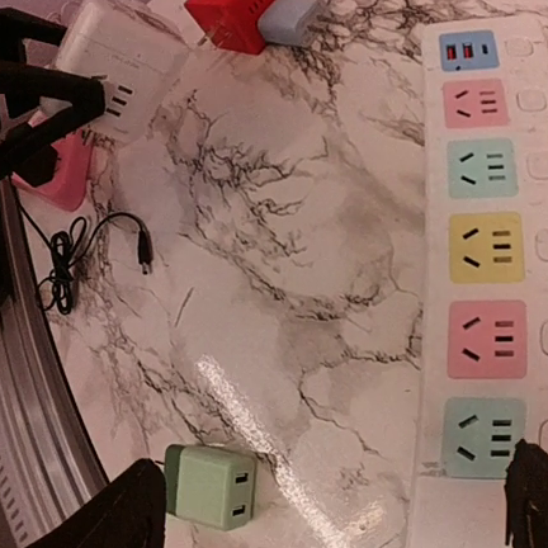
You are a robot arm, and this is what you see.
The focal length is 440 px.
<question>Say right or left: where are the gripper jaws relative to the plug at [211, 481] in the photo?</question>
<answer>right</answer>
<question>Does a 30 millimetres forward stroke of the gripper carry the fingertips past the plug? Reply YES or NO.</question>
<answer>NO</answer>
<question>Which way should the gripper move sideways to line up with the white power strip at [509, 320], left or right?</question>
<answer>right</answer>
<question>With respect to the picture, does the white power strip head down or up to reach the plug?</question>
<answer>down</answer>
